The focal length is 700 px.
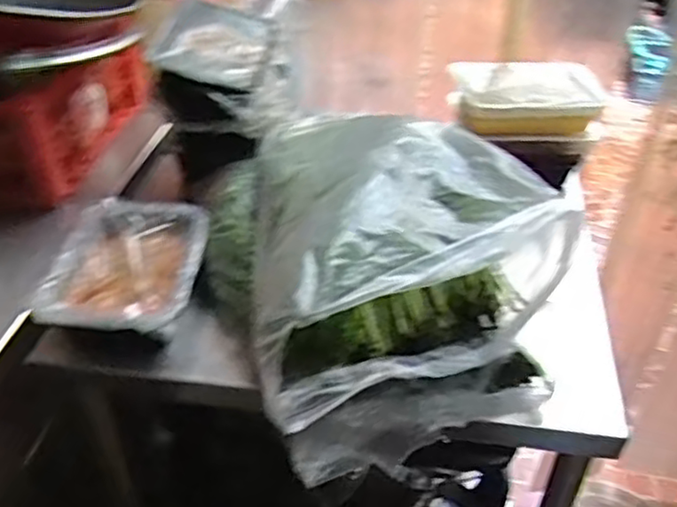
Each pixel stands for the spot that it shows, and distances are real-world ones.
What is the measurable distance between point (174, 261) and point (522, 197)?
382 millimetres

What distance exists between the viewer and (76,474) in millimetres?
882

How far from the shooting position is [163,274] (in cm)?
76.4

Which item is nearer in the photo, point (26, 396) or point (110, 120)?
point (26, 396)

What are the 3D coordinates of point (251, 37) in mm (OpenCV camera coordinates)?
(-115, -287, 935)

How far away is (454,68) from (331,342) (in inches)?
19.55

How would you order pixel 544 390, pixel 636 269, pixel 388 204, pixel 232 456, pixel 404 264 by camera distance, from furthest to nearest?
pixel 232 456, pixel 636 269, pixel 544 390, pixel 388 204, pixel 404 264

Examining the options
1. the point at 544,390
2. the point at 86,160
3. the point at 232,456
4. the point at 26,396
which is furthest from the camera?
the point at 232,456

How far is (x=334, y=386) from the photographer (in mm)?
587

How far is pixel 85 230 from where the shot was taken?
79.5 cm

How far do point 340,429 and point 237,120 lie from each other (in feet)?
1.351

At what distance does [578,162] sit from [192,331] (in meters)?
0.572

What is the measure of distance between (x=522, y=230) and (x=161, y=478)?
96.5 cm

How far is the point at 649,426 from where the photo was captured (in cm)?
144.8

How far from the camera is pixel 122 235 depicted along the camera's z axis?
0.829 meters

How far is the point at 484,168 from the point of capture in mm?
661

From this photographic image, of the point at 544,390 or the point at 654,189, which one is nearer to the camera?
the point at 544,390

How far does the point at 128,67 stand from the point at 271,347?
719 mm

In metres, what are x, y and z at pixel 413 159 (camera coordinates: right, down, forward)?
(0.072, -0.091, 0.671)

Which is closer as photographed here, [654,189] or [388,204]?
[388,204]

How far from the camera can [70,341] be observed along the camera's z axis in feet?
2.371

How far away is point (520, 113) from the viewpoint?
892 millimetres

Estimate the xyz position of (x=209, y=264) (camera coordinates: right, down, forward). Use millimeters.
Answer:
(-140, 12, 772)
